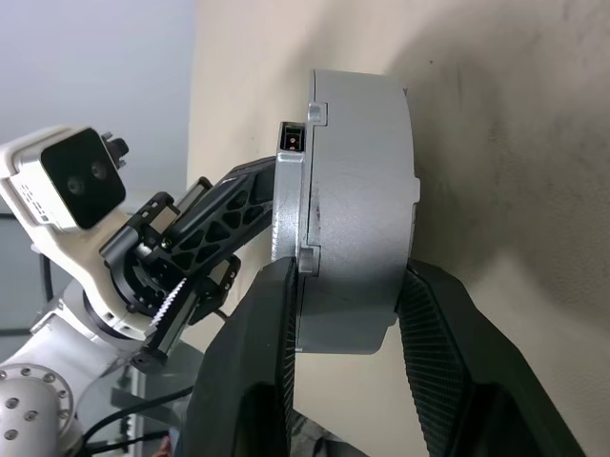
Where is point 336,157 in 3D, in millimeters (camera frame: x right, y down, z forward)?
(9, -17, 88)

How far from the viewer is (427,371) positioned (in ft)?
0.240

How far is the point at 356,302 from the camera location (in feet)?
0.294

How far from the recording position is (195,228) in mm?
160

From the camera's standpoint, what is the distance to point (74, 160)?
0.524 feet

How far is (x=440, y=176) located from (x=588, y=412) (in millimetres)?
75

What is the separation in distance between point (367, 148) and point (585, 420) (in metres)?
0.084

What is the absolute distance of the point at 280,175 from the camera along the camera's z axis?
0.098 m

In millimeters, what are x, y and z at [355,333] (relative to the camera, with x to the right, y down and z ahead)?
(14, 27, 96)

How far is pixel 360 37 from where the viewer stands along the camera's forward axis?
17.4 cm

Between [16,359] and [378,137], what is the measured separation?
24.8 cm

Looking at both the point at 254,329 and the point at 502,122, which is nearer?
the point at 254,329

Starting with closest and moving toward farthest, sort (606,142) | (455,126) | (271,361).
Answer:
(271,361) < (606,142) < (455,126)

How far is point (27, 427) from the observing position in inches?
8.14

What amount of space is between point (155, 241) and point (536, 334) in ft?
0.469

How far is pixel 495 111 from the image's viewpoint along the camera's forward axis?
0.109 metres

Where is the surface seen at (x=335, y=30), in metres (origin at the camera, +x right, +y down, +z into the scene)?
(0.018, -0.103, 0.195)

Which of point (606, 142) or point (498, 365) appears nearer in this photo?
point (498, 365)

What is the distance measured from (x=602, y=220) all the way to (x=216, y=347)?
89 mm

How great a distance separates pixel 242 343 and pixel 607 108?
0.310 ft

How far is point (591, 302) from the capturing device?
0.088m

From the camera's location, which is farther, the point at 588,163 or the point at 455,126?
the point at 455,126

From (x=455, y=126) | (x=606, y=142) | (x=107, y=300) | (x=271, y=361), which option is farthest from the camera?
(x=107, y=300)
